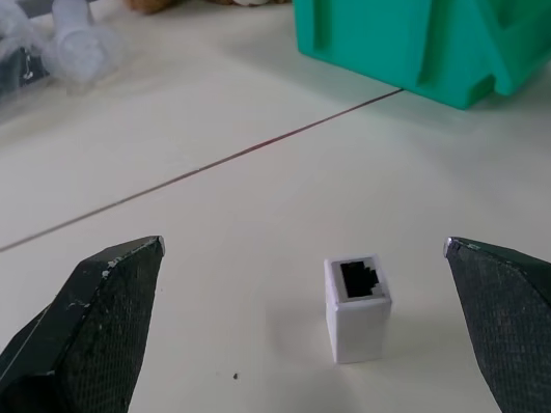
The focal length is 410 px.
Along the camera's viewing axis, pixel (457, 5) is 0.204 metres out.
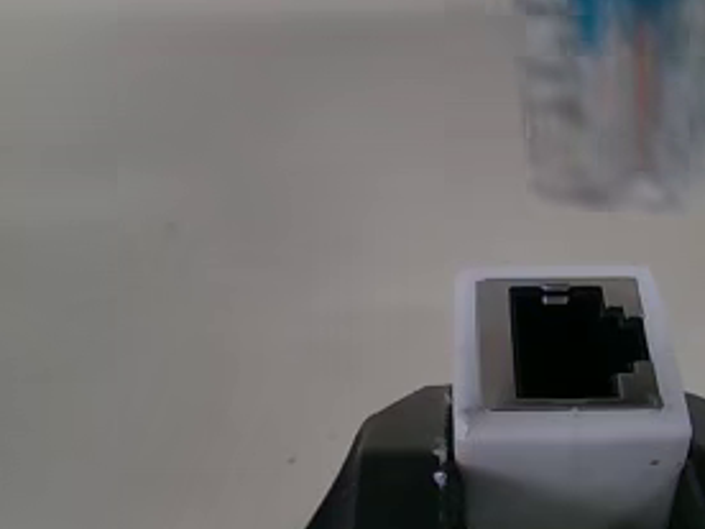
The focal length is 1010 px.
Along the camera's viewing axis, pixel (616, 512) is 0.076 metres out.
